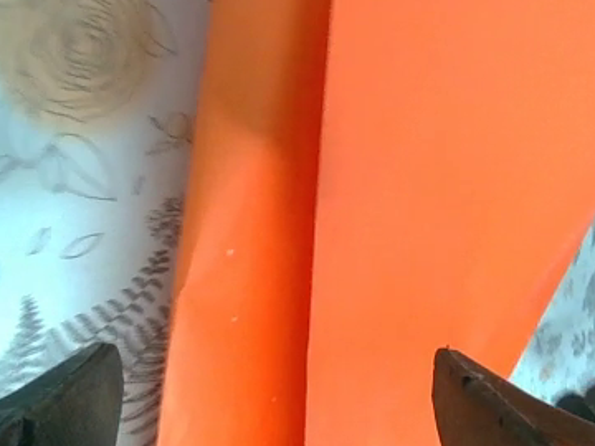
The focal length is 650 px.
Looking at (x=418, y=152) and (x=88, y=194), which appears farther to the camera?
(x=418, y=152)

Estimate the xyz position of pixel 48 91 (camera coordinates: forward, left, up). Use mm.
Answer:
(170, 66, 34)

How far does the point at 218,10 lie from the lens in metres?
0.17

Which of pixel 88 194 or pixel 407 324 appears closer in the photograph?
pixel 88 194

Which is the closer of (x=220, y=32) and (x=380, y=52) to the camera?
(x=220, y=32)

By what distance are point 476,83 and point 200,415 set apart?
141 mm

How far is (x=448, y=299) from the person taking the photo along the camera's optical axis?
26.7 centimetres

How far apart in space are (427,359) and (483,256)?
0.160ft

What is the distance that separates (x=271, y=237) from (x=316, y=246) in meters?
0.02

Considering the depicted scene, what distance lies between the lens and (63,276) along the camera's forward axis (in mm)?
190

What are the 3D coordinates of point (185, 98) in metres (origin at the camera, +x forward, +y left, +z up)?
(0.198, 0.034, 0.037)

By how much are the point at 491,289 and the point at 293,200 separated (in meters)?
0.13

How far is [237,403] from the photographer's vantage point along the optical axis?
0.669 feet

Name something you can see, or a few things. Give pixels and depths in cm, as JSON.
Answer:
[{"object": "orange paper", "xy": [409, 177], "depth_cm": 22.3}]

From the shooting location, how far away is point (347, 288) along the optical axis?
223 mm

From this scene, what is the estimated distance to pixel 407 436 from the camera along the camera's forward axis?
0.29 meters

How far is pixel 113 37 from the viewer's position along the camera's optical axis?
0.18 metres

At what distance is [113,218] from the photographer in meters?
0.19
